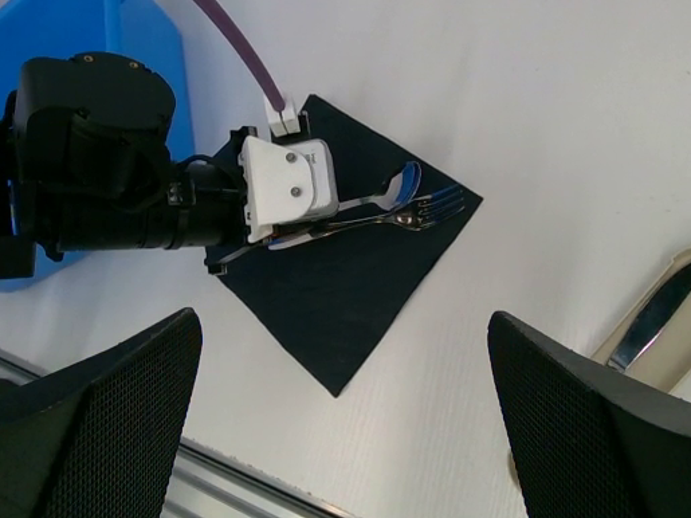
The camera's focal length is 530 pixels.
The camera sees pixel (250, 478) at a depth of 18 in.
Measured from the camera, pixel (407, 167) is 17 in away.
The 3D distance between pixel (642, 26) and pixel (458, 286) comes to 9 in.
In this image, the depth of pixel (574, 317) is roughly 14 in.
